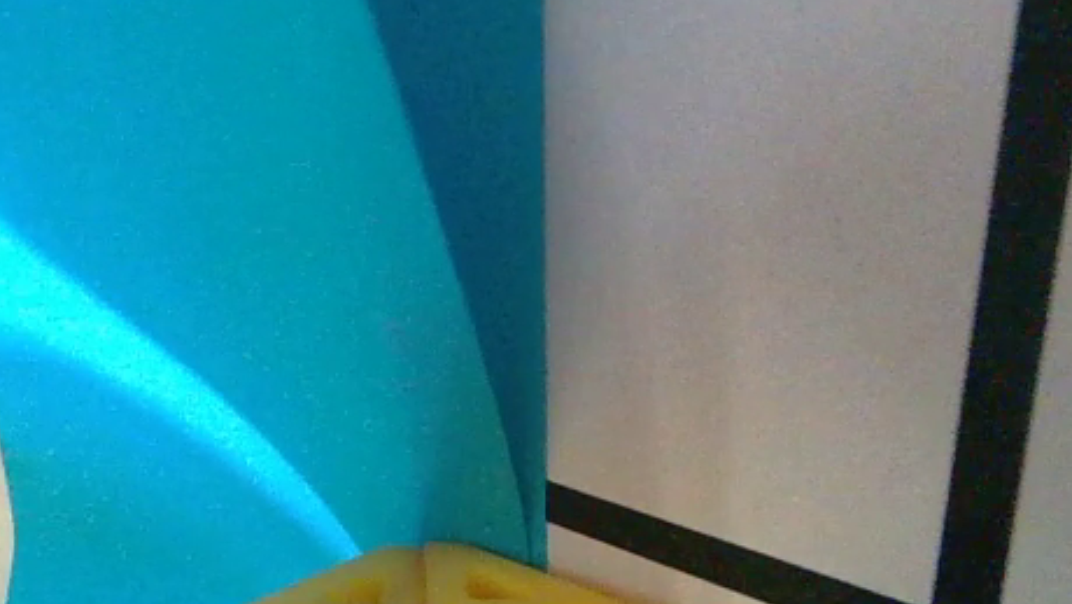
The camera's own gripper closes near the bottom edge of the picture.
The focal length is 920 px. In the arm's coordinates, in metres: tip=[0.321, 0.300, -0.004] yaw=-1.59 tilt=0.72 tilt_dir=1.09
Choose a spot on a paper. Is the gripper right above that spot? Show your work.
Paper: pixel (180, 33)
Spot straight below the gripper: (429, 592)
Gap right in the image ≈ -0.014 m
Gap up in the image ≈ 0.055 m
Image right, in the arm's axes = (cos(yaw), sin(yaw)) = (cos(-1.59), sin(-1.59)) = (-0.019, -1.000)
Image up, in the arm's axes = (-sin(yaw), cos(yaw)) = (1.000, -0.019)
Move = gap right × image right + gap up × image up = -0.014 × (-0.019, -1.000) + 0.055 × (1.000, -0.019) = (0.055, 0.013) m
New position = tip + move = (0.321, 0.300) + (0.055, 0.013) = (0.376, 0.313) m
Length of the move = √(0.055² + 0.013²) = 0.057 m
Lined up (within 0.02 m)? 0.057 ≥ 0.02, so no
